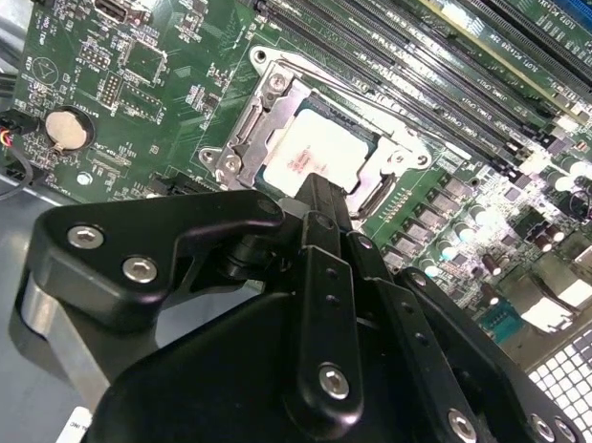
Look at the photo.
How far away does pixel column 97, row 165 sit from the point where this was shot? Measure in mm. 201
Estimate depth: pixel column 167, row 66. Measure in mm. 176
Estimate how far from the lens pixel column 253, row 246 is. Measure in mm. 109
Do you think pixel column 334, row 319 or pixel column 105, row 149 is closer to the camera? pixel column 334, row 319
